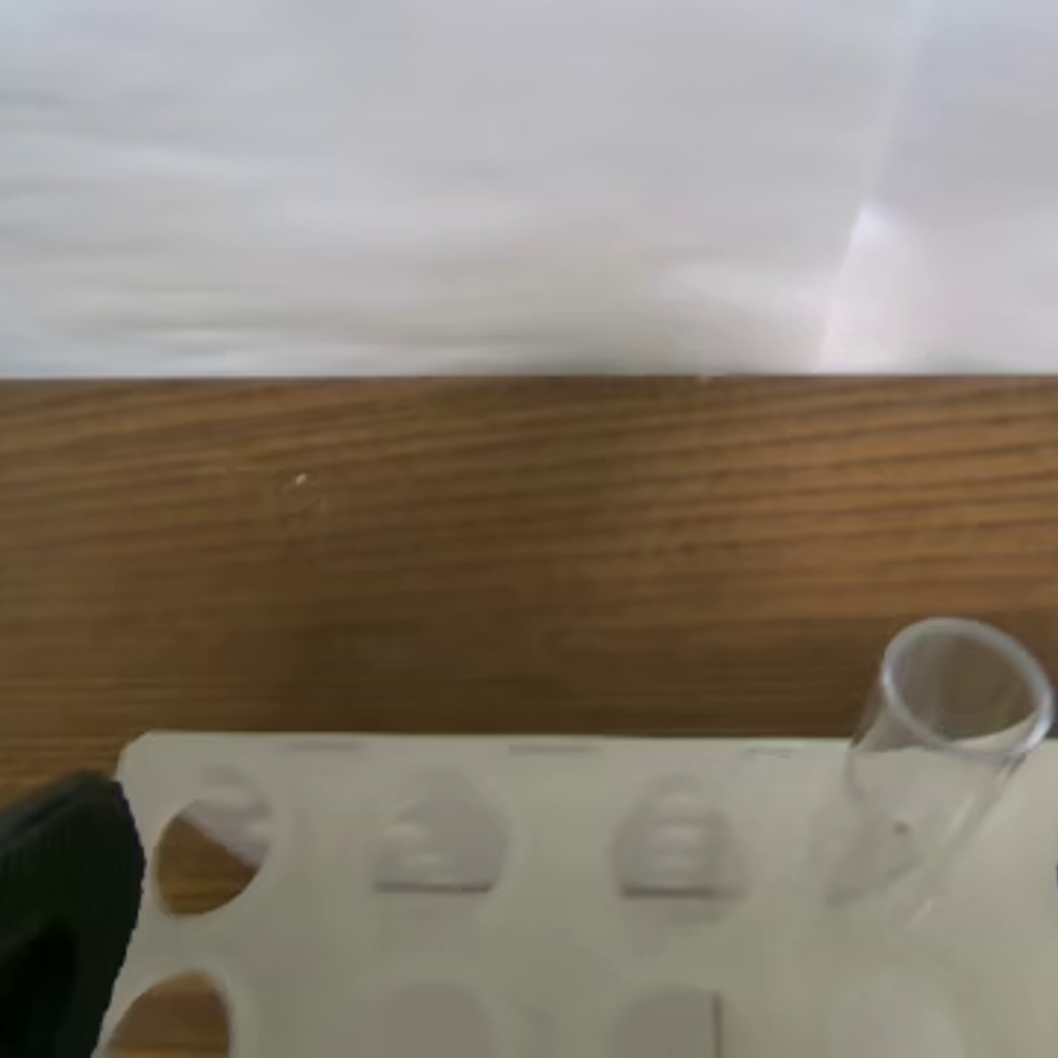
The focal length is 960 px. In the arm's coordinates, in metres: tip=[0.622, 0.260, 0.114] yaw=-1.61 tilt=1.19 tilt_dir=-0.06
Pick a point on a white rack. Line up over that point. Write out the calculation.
White rack: pixel (545, 883)
Where the gripper would land: (615, 903)
Error right in the picture: about -0.009 m
Error up in the picture: about 0.002 m
Picture right, in the arm's axes = (cos(yaw), sin(yaw)) = (cos(-1.61), sin(-1.61)) = (-0.039, -0.999)
Picture up, in the arm's axes = (-sin(yaw), cos(yaw)) = (0.999, -0.039)
Move = error right * picture right + error up * picture up = -0.009 * (-0.039, -0.999) + 0.002 * (0.999, -0.039) = (0.002, 0.009) m
New position = tip + move = (0.622, 0.260) + (0.002, 0.009) = (0.624, 0.269) m
Length of the move = sqrt(0.002^2 + 0.009^2) = 0.009 m
Lined up before the move (within 0.02 m)? 0.009 < 0.02, so yes
